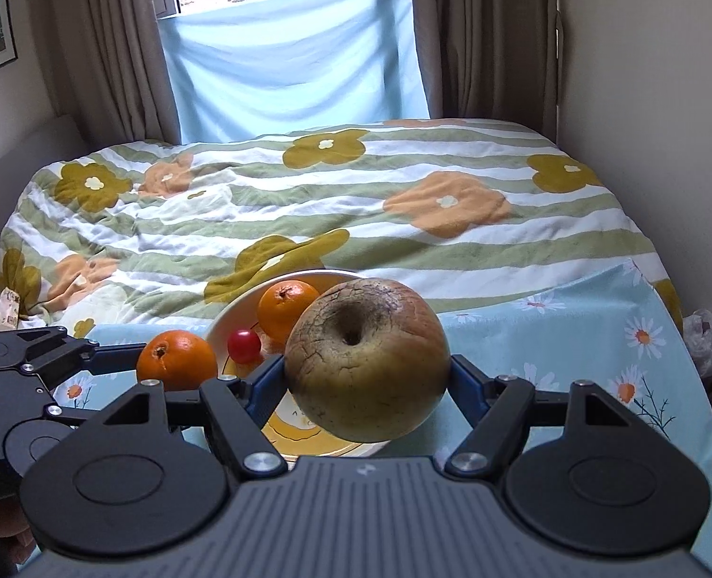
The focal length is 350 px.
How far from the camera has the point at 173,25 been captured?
1051 mm

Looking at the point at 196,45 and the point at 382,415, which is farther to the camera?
the point at 196,45

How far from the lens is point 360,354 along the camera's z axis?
115 millimetres

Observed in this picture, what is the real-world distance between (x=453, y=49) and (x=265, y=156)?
82.1cm

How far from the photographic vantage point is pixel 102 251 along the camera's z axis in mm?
846

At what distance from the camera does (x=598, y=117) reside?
0.851m

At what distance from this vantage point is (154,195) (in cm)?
102.2

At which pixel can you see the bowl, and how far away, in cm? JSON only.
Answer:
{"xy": [218, 333], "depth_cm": 30.9}

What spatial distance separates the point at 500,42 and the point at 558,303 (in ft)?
3.909

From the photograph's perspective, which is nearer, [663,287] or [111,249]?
[663,287]

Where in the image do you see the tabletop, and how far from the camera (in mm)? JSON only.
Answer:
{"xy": [573, 316], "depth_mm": 305}

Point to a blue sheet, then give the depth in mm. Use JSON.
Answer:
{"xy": [289, 56], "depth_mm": 1220}

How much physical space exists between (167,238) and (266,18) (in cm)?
101.2

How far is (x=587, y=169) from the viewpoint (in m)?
0.812

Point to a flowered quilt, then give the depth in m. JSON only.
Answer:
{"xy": [313, 212], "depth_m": 0.814}

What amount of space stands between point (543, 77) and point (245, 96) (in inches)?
49.15

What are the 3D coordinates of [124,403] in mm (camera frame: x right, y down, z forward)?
(-59, 30, 73)

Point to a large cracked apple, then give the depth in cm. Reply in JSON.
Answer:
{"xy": [366, 360], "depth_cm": 11.2}

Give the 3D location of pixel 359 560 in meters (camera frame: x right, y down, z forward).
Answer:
(0.000, 0.037, 0.037)

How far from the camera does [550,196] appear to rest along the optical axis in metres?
0.745

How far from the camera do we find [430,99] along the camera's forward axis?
4.147ft

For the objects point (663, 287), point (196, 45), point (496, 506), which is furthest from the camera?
point (196, 45)
